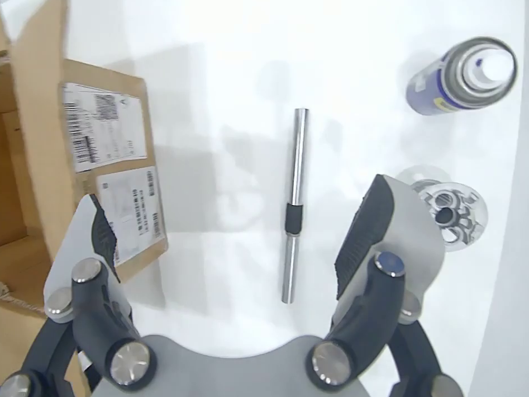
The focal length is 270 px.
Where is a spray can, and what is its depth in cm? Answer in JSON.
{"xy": [476, 74], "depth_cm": 15.1}
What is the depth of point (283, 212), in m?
0.317
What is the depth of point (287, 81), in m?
0.289
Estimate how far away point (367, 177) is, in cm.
28.0
